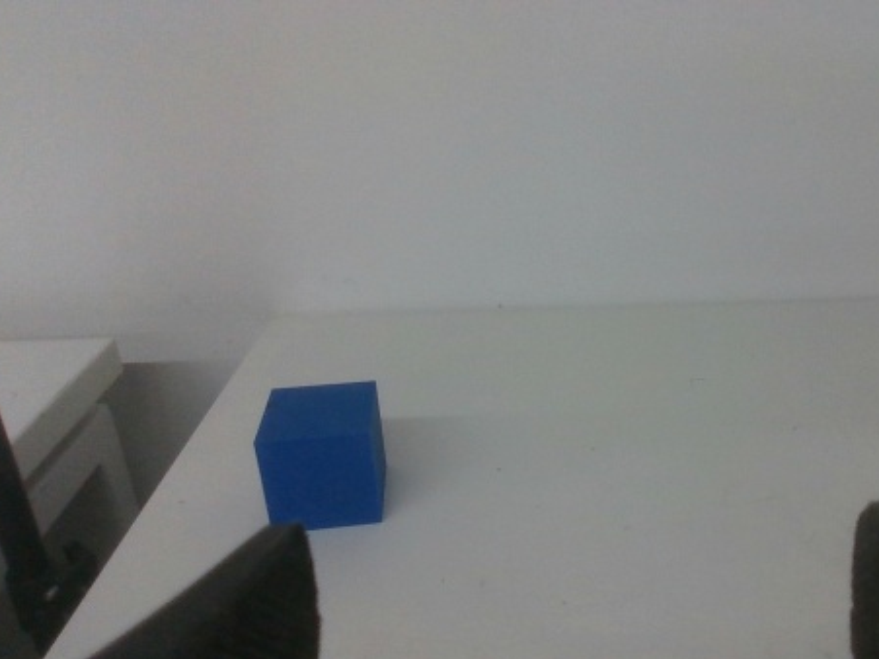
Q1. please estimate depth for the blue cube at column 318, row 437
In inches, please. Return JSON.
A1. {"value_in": 15.6}

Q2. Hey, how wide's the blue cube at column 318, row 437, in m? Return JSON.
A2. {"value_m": 0.055}

